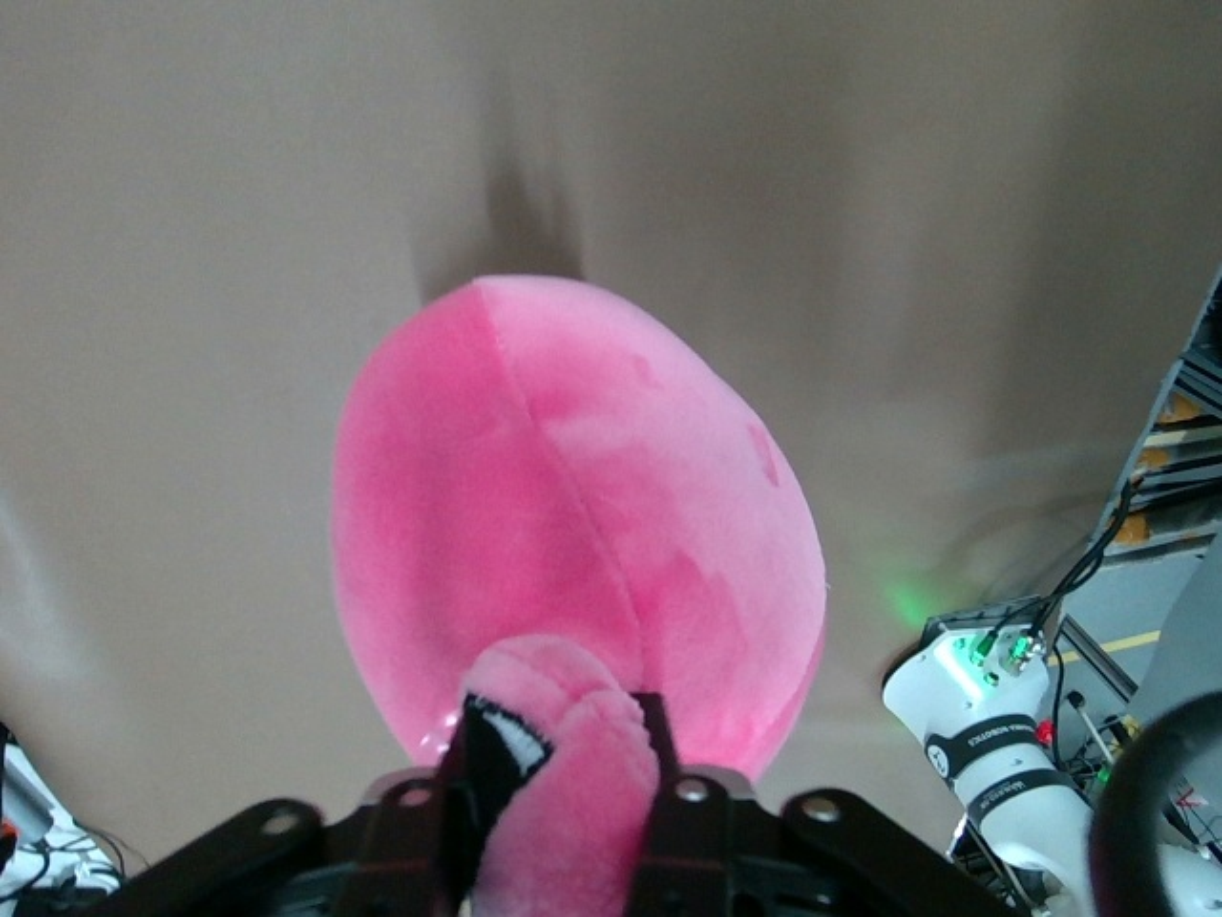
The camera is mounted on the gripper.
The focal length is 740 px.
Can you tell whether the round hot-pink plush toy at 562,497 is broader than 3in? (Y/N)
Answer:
Y.
